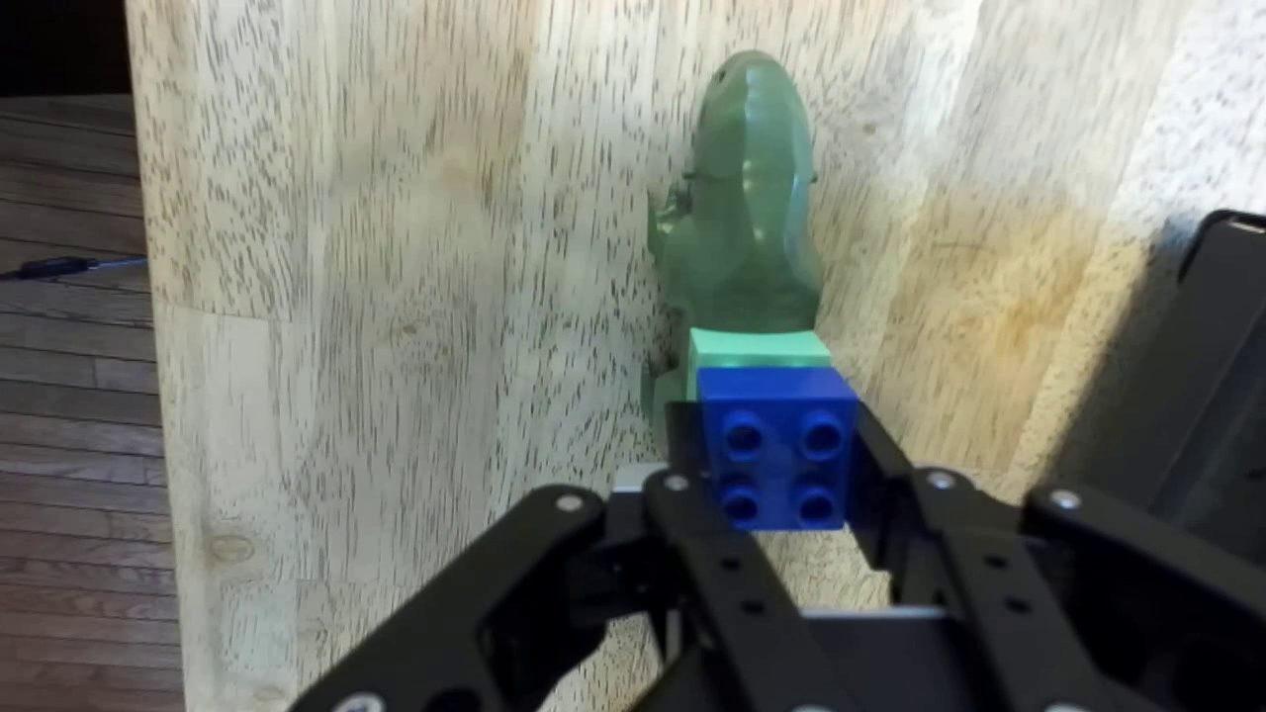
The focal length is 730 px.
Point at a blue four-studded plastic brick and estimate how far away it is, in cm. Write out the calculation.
Location: (779, 411)
Opposite edges: (777, 367), (777, 529)
Span in the image = 529 - 367 = 162 px
Actual span: about 3.5 cm
Depth = focal length * actual span / span in the image = 730 * 3.5 / 162 = 15.8 cm
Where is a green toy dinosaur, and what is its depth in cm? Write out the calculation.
Location: (727, 233)
Opposite edges: (721, 66), (739, 332)
Span in the image = sqrt((739 - 721)^2 + (332 - 66)^2) = 267 px
Actual span: about 6.9 cm
Depth = focal length * actual span / span in the image = 730 * 6.9 / 267 = 18.9 cm
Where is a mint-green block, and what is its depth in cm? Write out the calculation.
Location: (723, 349)
Opposite edges: (687, 364), (831, 364)
Span in the image = 831 - 687 = 144 px
Actual span: about 3.4 cm
Depth = focal length * actual span / span in the image = 730 * 3.4 / 144 = 17.2 cm
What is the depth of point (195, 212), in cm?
21.2
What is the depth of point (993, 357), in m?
0.257
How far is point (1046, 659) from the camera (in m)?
0.077
